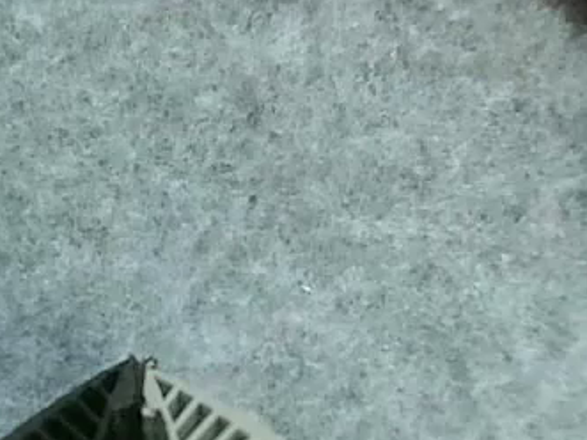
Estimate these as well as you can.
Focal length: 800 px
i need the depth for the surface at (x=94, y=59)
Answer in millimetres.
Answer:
137 millimetres.
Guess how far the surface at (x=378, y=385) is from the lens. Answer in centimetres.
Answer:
13.7 centimetres.
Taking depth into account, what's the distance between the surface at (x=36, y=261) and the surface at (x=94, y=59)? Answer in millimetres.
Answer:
36 millimetres.
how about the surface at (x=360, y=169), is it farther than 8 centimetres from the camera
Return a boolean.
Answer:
True
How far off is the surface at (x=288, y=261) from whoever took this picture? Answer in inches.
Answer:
5.4 inches.
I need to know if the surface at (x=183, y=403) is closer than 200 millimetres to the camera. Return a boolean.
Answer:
True
